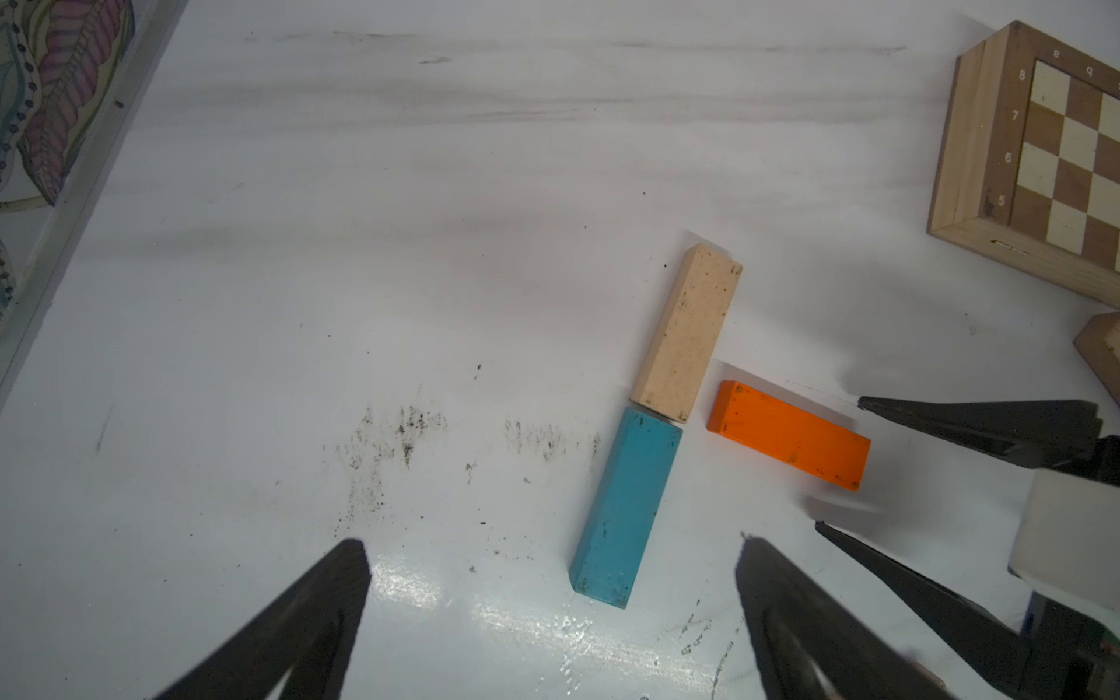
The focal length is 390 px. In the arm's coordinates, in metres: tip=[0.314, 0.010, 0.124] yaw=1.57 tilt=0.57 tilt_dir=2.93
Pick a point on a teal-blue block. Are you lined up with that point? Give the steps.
Teal-blue block: at (643, 450)
Going straight down, the gripper lands at: (526, 463)
Offset right in the picture ≈ 0.059 m
Offset up in the picture ≈ 0.007 m
Picture right, in the arm's axes = (cos(yaw), sin(yaw)) = (cos(1.57), sin(1.57)) = (0.001, 1.000)
Picture up, in the arm's axes = (-sin(yaw), cos(yaw)) = (-1.000, 0.001)
Move = offset right · picture right + offset up · picture up = 0.059 · (0.001, 1.000) + 0.007 · (-1.000, 0.001) = (-0.007, 0.059) m
New position = tip + move = (0.314, 0.010) + (-0.007, 0.059) = (0.307, 0.069) m
Length of the move = √((-0.007)² + 0.059²) = 0.059 m
Lined up (within 0.02 m)? 0.059 ≥ 0.02, so no
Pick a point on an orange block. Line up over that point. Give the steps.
Orange block: at (760, 421)
Going straight down, the gripper lands at: (526, 463)
Offset right in the picture ≈ 0.125 m
Offset up in the picture ≈ 0.020 m
Picture right, in the arm's axes = (cos(yaw), sin(yaw)) = (cos(1.57), sin(1.57)) = (0.001, 1.000)
Picture up, in the arm's axes = (-sin(yaw), cos(yaw)) = (-1.000, 0.001)
Move = offset right · picture right + offset up · picture up = 0.125 · (0.001, 1.000) + 0.020 · (-1.000, 0.001) = (-0.020, 0.125) m
New position = tip + move = (0.314, 0.010) + (-0.020, 0.125) = (0.294, 0.135) m
Length of the move = √((-0.020)² + 0.125²) = 0.127 m
Lined up to begin with (within 0.02 m)? 0.127 ≥ 0.02, so no
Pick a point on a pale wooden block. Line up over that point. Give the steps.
Pale wooden block: at (667, 387)
Going straight down, the gripper lands at: (526, 463)
Offset right in the picture ≈ 0.073 m
Offset up in the picture ≈ 0.037 m
Picture right, in the arm's axes = (cos(yaw), sin(yaw)) = (cos(1.57), sin(1.57)) = (0.001, 1.000)
Picture up, in the arm's axes = (-sin(yaw), cos(yaw)) = (-1.000, 0.001)
Move = offset right · picture right + offset up · picture up = 0.073 · (0.001, 1.000) + 0.037 · (-1.000, 0.001) = (-0.037, 0.073) m
New position = tip + move = (0.314, 0.010) + (-0.037, 0.073) = (0.277, 0.083) m
Length of the move = √((-0.037)² + 0.073²) = 0.082 m
Lined up to begin with (within 0.02 m)? 0.082 ≥ 0.02, so no
